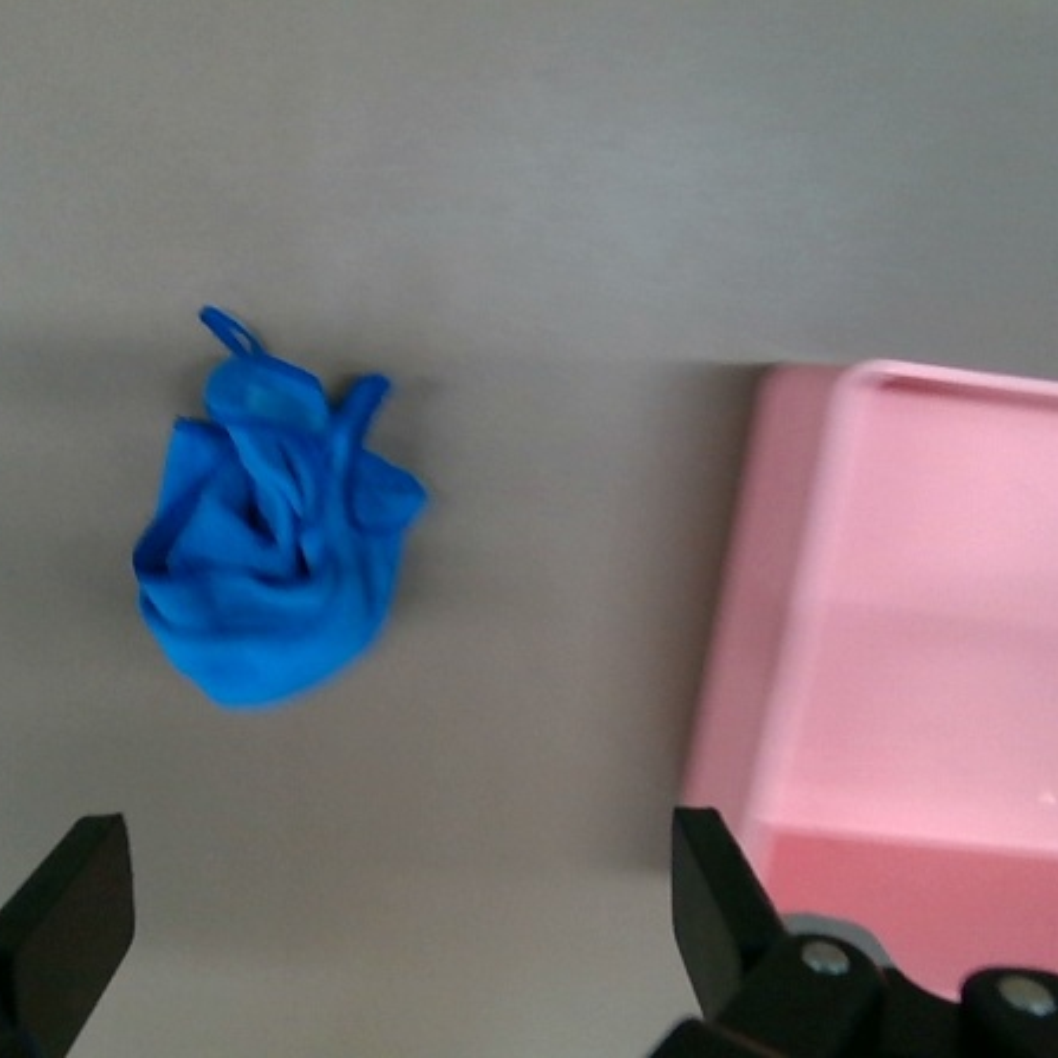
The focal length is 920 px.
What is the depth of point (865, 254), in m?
0.378
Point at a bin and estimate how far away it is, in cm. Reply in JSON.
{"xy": [978, 659], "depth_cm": 41.7}
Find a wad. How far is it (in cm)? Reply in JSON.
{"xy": [268, 540], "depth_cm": 37.3}
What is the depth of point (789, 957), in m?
0.104
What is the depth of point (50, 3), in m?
0.354
